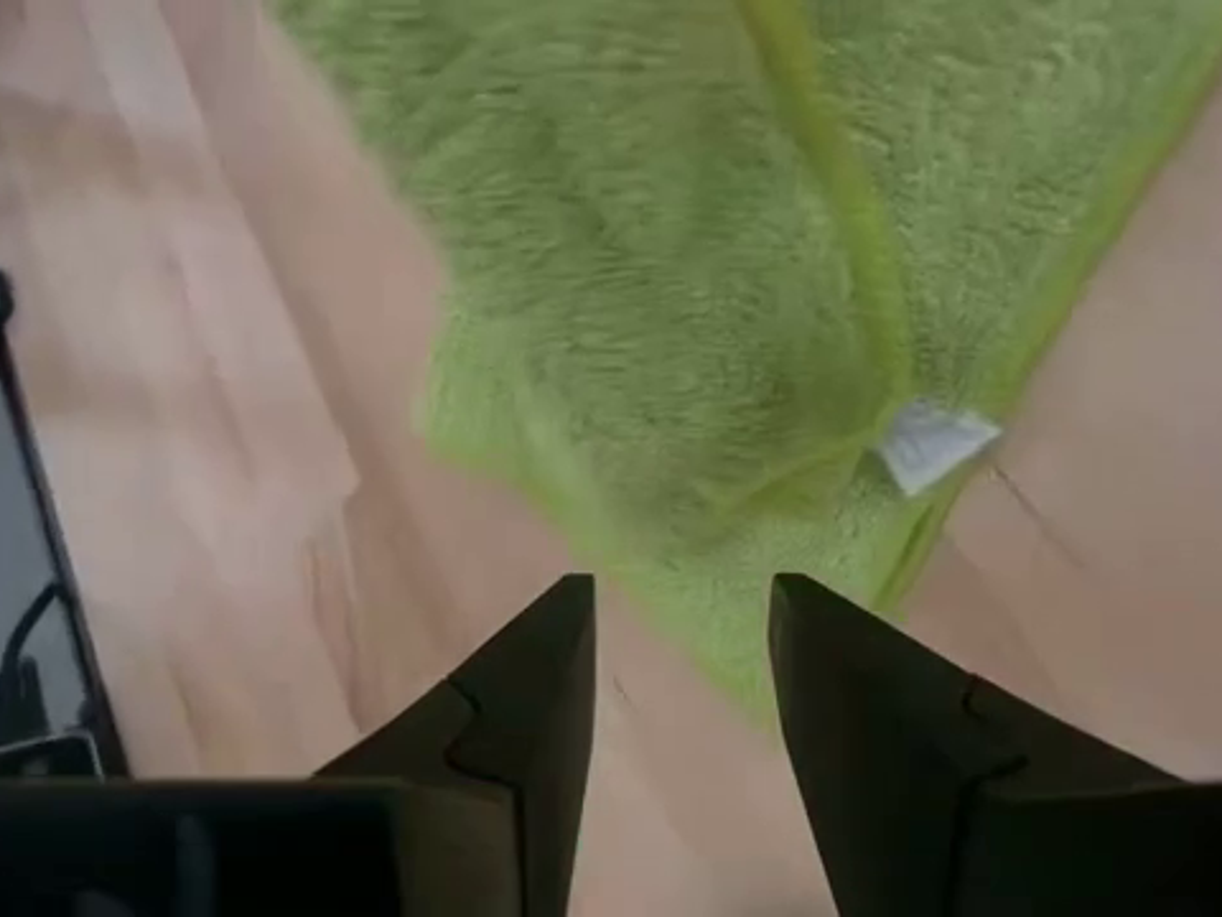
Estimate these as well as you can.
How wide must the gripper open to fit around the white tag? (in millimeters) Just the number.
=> 18
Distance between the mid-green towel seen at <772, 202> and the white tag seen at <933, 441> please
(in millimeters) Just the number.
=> 58
